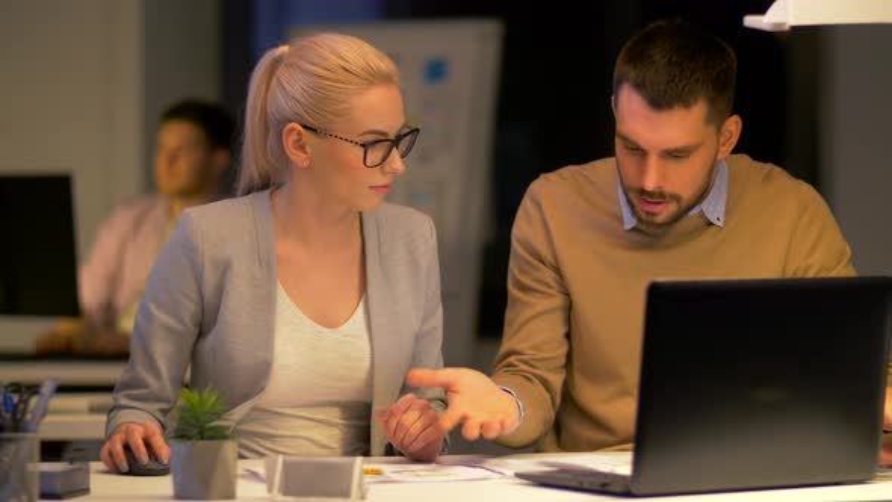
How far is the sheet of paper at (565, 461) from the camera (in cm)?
384.9
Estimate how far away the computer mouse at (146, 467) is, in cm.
362.2
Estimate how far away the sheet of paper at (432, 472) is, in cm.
364.2
